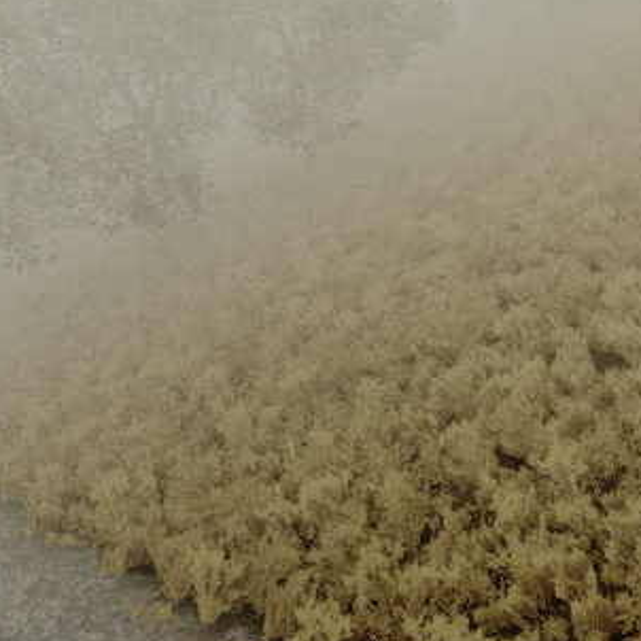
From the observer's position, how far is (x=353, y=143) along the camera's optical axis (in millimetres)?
25406

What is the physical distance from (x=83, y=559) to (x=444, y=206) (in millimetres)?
9142

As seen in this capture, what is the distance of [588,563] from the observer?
546 centimetres

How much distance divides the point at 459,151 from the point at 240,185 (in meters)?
10.8

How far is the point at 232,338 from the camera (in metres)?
12.9

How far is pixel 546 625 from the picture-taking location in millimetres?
5310

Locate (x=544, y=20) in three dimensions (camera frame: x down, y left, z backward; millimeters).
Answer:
(-13454, -10063, -29363)

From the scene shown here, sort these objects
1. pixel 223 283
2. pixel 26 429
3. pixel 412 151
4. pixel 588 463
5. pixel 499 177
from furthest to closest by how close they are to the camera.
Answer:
pixel 412 151
pixel 223 283
pixel 499 177
pixel 26 429
pixel 588 463

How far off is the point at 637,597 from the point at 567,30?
25.8 meters

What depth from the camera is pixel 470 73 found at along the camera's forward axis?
26.2 meters

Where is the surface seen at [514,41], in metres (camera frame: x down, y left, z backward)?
(-12.28, -8.58, -28.93)

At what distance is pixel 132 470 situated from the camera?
10288 millimetres

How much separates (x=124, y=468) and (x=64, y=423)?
3.97m

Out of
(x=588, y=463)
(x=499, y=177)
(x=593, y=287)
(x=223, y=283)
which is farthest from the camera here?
(x=223, y=283)

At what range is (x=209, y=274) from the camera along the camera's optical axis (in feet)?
57.3

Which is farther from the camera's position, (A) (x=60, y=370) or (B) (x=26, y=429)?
(A) (x=60, y=370)

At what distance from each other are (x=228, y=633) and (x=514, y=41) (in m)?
28.8

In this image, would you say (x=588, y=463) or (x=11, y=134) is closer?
(x=588, y=463)

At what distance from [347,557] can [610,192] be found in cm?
748

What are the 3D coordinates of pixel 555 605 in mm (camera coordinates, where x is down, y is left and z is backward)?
(2257, -1878, -5414)

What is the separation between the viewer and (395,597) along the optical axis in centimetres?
572

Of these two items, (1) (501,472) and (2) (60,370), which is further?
(2) (60,370)
